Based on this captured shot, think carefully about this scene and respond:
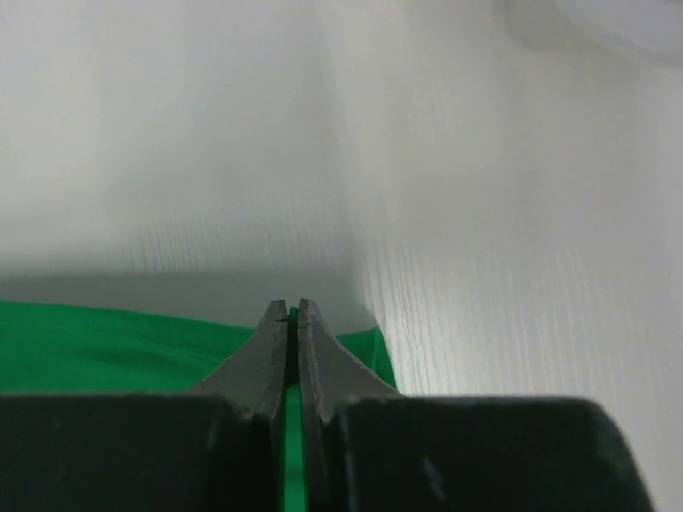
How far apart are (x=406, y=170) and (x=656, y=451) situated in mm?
172

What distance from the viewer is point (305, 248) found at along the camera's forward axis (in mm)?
213

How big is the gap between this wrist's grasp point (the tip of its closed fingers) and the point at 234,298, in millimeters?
74

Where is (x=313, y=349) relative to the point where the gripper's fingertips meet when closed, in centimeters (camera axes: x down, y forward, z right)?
(0.2, -5.0, 0.9)

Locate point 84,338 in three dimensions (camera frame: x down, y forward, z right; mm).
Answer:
(40, 210, -124)

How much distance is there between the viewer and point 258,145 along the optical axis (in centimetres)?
21.0

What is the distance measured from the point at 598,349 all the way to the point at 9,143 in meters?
0.292

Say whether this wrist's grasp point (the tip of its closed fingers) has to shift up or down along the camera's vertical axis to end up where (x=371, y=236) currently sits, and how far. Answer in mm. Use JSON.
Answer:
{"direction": "up", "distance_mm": 27}

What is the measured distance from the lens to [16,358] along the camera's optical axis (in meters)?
0.208

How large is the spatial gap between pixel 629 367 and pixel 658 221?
0.218ft

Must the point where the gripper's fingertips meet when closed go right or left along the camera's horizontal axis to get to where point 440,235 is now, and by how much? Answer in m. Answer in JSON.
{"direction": "right", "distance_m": 0.059}

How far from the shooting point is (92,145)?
0.208m

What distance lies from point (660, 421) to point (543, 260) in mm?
91

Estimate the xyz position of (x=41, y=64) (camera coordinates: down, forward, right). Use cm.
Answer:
(-9.1, 20.5, -14.2)

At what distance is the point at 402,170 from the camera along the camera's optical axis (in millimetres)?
212

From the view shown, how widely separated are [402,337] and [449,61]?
126mm

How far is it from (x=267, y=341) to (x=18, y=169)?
0.184 m

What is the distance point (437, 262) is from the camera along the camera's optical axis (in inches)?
8.44

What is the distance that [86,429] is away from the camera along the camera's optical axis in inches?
1.22

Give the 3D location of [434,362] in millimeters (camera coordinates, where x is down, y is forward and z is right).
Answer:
(49, 217, 43)

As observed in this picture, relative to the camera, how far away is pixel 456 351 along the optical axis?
0.217 metres

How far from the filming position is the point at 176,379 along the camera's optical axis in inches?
8.41
